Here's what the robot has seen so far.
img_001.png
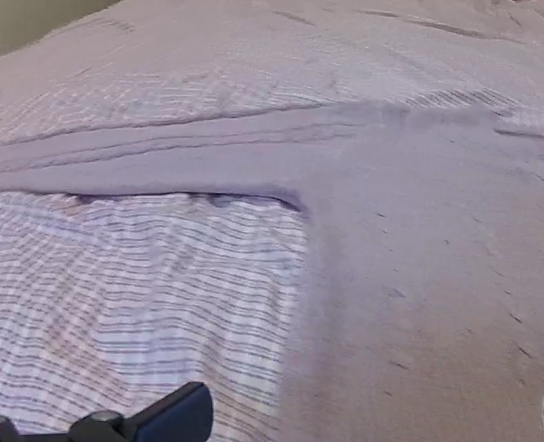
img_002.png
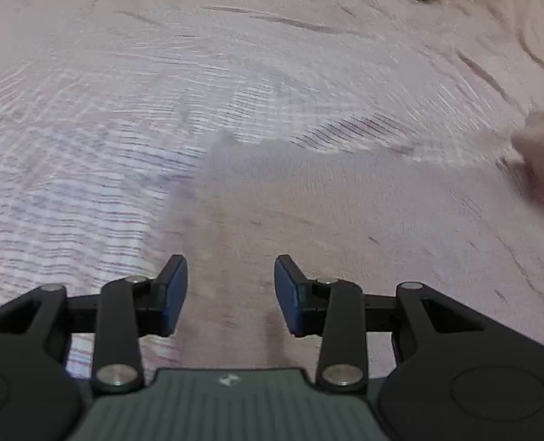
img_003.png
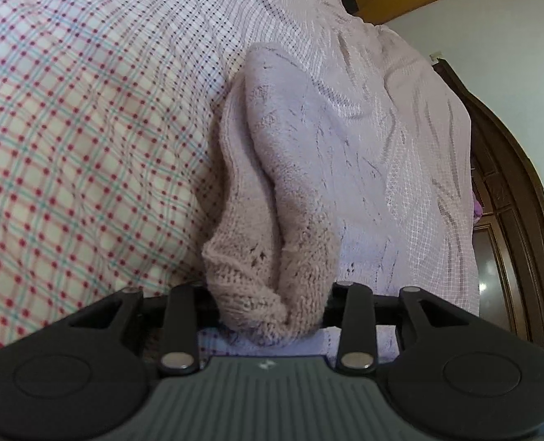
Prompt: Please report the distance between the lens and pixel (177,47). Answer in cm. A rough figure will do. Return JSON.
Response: {"estimate_cm": 15}

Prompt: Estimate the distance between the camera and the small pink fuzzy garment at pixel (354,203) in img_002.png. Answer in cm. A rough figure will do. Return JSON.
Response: {"estimate_cm": 28}

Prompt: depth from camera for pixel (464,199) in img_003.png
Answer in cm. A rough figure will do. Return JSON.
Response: {"estimate_cm": 104}

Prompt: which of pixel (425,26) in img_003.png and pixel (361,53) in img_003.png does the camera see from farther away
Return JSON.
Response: {"estimate": "pixel (425,26) in img_003.png"}

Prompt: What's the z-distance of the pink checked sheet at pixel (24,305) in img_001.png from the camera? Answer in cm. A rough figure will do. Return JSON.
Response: {"estimate_cm": 29}

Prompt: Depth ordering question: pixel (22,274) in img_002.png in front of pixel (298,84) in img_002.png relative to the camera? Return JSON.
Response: {"estimate": true}

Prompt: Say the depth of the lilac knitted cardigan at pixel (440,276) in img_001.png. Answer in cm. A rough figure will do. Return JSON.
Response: {"estimate_cm": 31}

